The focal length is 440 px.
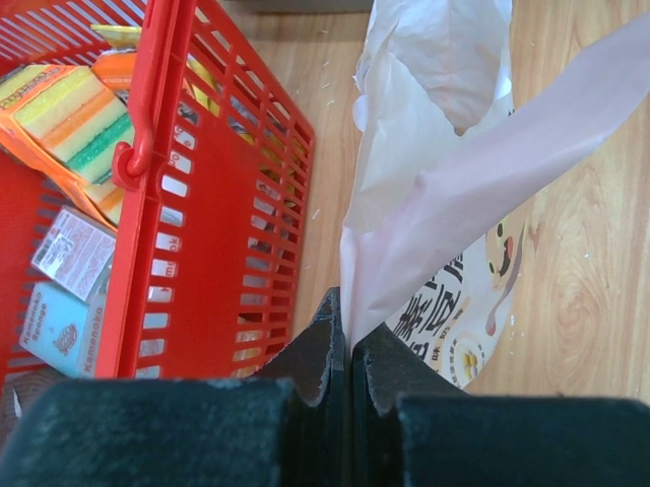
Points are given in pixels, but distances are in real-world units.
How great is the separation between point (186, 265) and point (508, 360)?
0.861 feet

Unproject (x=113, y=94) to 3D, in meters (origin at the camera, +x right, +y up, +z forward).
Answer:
(-0.175, 0.124, 0.375)

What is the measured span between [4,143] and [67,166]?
9.2 centimetres

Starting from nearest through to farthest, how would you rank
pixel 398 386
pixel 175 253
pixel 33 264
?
pixel 398 386 < pixel 175 253 < pixel 33 264

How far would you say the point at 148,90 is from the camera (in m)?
0.23

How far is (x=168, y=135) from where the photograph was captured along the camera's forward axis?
0.796ft

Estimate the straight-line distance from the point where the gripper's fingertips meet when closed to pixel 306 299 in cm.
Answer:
29.7

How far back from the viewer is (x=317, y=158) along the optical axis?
0.46 metres

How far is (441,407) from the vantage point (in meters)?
0.03

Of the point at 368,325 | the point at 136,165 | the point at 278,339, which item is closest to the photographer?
the point at 368,325

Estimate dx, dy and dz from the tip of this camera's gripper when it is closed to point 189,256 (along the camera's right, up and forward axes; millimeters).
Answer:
(-93, 11, 131)

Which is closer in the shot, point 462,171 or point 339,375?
point 339,375

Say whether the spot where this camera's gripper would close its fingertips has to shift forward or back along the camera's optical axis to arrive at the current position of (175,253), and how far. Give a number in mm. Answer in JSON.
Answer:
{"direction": "forward", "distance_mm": 117}

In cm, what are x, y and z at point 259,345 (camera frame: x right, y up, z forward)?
(-5.5, -8.6, 37.3)

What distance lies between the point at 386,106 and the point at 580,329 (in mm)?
288

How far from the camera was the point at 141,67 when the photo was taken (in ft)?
0.76

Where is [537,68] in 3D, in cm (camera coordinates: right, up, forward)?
(18.9, 15.5, 37.6)

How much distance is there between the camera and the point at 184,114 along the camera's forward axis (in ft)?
0.90

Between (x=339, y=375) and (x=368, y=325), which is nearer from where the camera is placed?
(x=339, y=375)

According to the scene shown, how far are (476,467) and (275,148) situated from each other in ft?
1.20

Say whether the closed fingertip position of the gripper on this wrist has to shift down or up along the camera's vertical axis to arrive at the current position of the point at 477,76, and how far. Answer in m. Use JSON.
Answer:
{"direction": "up", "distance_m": 0.086}

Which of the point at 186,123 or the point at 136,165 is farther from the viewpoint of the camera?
the point at 186,123

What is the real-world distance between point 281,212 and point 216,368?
147 millimetres

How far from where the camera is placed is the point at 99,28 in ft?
1.12

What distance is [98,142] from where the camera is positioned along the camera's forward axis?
36.6 cm

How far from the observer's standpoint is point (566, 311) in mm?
338

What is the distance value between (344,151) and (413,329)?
0.30 meters
